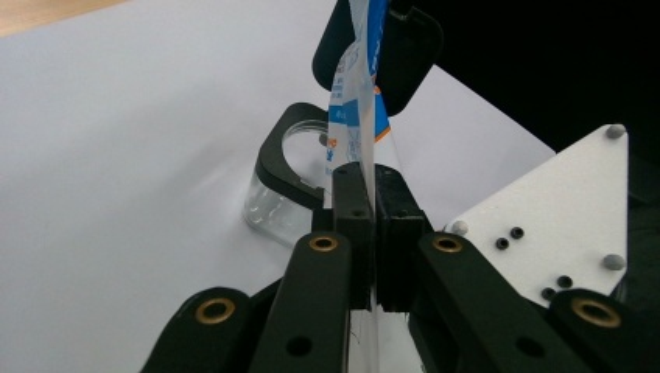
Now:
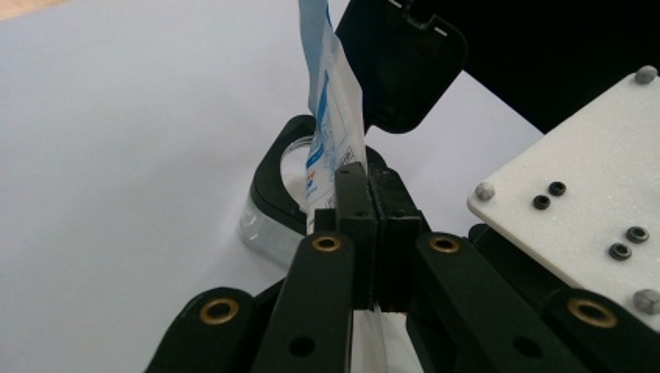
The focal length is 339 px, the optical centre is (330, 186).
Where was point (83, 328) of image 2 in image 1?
[104, 305]
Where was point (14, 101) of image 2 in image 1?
[30, 104]
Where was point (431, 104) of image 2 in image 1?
[415, 88]
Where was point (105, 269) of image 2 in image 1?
[121, 252]
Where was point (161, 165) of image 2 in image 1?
[168, 159]
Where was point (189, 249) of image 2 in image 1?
[198, 233]
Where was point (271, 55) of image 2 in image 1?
[265, 59]
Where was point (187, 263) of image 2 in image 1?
[197, 246]
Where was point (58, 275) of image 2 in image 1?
[78, 258]
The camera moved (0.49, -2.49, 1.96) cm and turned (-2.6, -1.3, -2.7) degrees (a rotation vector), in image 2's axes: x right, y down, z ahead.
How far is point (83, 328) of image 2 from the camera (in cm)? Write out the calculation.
In image 1: (104, 305)
Lens distortion: small
Corrected for the turn = (104, 305) rotated by (2.6, 1.3, 2.7) degrees = (113, 276)
Disparity in y = 276 − 328 = -52 px
Pixels from centre = 276 − 186 = 90 px
Depth = (focal length × move down − pixels from centre × move ahead) ÷ disparity = (339 × (-2.49) − 90 × 1.96) ÷ (-52) = (-844.11 − 176.4) ÷ (-52) = -1020.51 ÷ (-52) = 19.6 cm
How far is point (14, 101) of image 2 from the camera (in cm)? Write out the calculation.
In image 1: (30, 104)
Lens distortion: small
Corrected for the turn = (30, 104) rotated by (2.6, 1.3, 2.7) degrees = (44, 75)
Disparity in x = 44 − 14 = 30 px
Pixels from centre = 44 − 330 = -286 px
Depth = (focal length × move right − pixels from centre × move ahead) ÷ disparity = (339 × 0.49 − (-286) × 1.96) ÷ 30 = (166.11 − (-560.56)) ÷ 30 = 726.67 ÷ 30 = 24.2 cm
